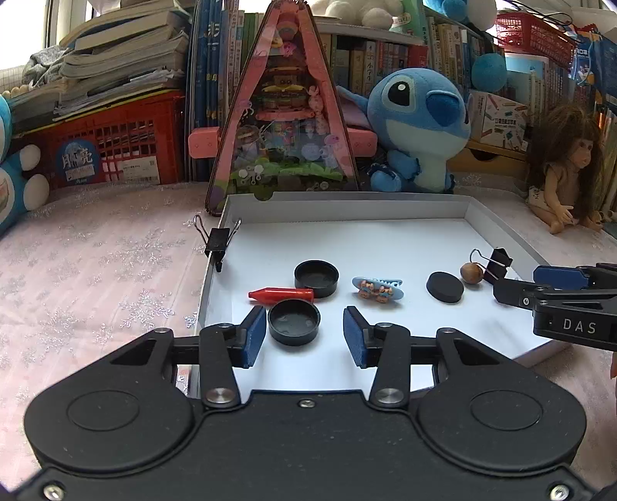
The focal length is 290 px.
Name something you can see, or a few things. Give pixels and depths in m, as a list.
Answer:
- red crayon [280, 295]: 0.197 m
- red crate [104, 147]: 0.335 m
- shallow white tray [469, 210]: 0.329 m
- round black cap [294, 322]: 0.186 m
- pink cloth [96, 270]: 0.217 m
- solid black disc [444, 287]: 0.216 m

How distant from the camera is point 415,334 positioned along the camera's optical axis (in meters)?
0.185

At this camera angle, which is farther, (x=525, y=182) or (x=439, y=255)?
(x=525, y=182)

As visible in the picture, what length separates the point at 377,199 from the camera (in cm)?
31.3

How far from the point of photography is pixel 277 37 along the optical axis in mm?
232

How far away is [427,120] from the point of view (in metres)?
0.289

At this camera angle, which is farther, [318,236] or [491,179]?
[491,179]

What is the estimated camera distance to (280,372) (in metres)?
0.157

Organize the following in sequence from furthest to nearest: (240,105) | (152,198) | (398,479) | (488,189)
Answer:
(488,189)
(152,198)
(240,105)
(398,479)

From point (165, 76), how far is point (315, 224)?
0.875ft

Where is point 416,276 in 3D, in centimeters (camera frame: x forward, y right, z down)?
(24.0, 9.6, 2.9)

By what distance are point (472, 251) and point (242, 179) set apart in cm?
26.6

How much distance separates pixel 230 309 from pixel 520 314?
9.60 inches

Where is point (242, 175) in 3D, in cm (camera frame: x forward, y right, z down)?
(30.7, -7.1, -7.4)

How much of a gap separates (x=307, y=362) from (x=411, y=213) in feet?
0.750

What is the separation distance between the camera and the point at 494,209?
38.0cm

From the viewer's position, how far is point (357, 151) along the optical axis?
33.9 cm

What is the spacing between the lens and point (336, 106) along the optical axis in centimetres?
27.4
